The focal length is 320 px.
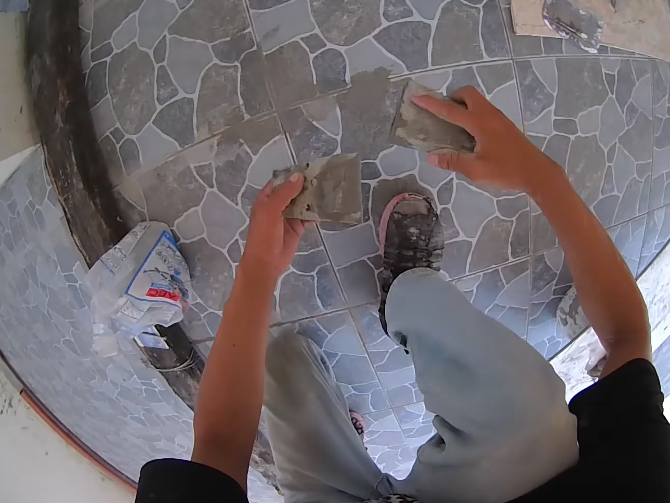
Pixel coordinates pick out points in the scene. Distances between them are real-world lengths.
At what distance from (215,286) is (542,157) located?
61.3 centimetres

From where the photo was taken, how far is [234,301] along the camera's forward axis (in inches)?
14.89

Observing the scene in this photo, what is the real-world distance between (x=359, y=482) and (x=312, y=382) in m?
0.194

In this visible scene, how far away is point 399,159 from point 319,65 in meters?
0.204

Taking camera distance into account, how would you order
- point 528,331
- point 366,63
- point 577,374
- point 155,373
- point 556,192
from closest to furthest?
point 556,192, point 366,63, point 577,374, point 528,331, point 155,373

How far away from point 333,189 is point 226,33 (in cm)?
33.1

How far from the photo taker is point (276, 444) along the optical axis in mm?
472

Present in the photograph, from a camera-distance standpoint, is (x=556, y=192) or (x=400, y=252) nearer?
(x=556, y=192)

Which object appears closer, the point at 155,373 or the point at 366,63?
the point at 366,63

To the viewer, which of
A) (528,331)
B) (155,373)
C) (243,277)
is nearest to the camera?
(243,277)

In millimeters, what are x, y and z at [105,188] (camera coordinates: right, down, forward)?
(-471, -119, 520)

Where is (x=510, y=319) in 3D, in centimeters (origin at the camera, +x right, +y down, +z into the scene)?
(41.9, 17.1, 68.5)

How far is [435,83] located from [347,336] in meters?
0.536

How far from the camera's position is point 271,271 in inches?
15.75

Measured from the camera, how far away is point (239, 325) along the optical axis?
376 mm

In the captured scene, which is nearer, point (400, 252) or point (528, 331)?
point (400, 252)

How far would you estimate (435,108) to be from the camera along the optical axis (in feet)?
1.006

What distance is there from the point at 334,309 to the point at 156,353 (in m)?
0.464

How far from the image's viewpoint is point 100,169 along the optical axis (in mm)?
500

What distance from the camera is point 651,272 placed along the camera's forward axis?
390mm

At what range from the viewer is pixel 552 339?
723 mm

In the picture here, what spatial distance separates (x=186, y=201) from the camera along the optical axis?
549mm

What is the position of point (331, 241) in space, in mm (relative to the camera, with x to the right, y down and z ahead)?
(-6, -18, 587)
